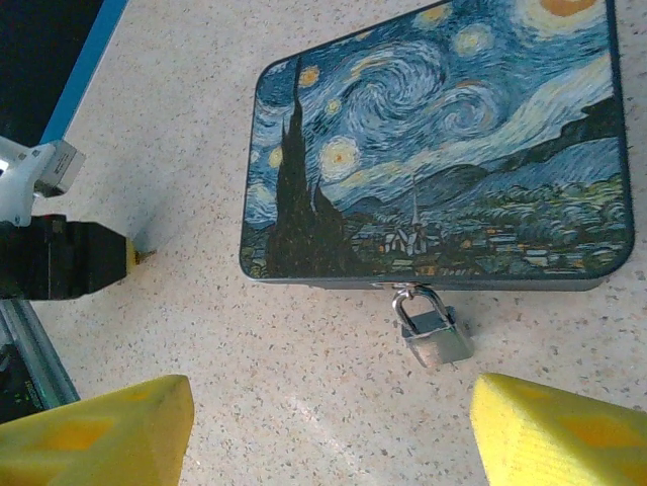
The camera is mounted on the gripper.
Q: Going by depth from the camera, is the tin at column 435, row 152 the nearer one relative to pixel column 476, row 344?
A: Yes.
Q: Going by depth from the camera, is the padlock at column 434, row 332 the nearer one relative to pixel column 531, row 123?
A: No.
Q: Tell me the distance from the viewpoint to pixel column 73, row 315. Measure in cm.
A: 43.8 centimetres.
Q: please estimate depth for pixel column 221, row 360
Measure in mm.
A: 309 millimetres.
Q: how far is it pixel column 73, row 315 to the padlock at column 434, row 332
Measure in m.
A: 0.413 metres.
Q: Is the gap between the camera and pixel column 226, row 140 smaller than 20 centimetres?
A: No.
